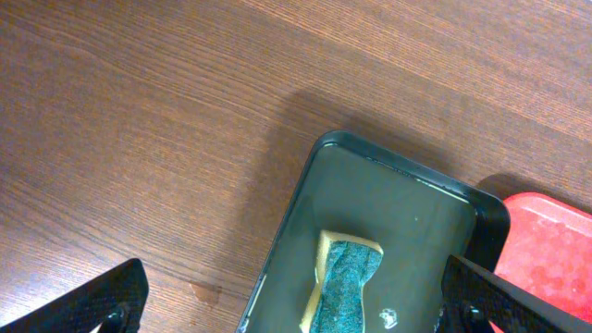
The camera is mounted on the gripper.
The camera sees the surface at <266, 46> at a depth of 297 millimeters.
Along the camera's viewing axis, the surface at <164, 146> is 286 millimeters out.
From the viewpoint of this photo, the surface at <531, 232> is 305 millimeters away.
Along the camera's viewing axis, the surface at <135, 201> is 283 millimeters out.
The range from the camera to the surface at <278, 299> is 284 millimeters.
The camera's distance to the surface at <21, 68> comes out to 281 millimeters.
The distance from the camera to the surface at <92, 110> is 284 millimeters.
